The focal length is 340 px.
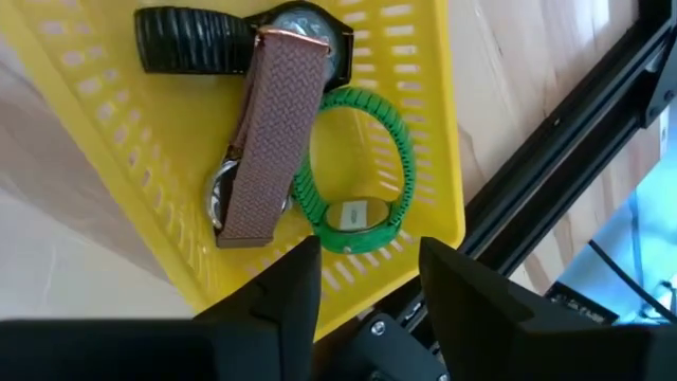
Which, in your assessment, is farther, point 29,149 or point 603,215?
point 603,215

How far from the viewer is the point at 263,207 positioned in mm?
141

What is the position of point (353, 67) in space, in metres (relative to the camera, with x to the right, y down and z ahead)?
(0.007, -0.055, 0.152)

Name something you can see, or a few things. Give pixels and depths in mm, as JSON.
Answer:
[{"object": "brown woven strap", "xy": [269, 126], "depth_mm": 119}, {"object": "yellow bin", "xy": [444, 126], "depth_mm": 133}, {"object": "black watch", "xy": [201, 42], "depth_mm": 103}]

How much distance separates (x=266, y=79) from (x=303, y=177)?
0.046 meters

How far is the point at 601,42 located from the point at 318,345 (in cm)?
29.8

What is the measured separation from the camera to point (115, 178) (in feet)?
0.285

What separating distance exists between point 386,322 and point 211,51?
172mm

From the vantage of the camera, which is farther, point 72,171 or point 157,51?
point 72,171

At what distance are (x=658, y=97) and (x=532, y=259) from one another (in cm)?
16.6

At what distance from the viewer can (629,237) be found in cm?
258.2

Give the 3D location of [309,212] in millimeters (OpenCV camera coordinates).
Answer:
(-13, 9, 156)

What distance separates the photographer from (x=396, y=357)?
8.73 inches

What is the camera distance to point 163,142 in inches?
5.41

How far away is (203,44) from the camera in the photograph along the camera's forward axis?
0.103 metres

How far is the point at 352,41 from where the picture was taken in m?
0.137

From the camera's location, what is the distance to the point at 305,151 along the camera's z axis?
0.430ft
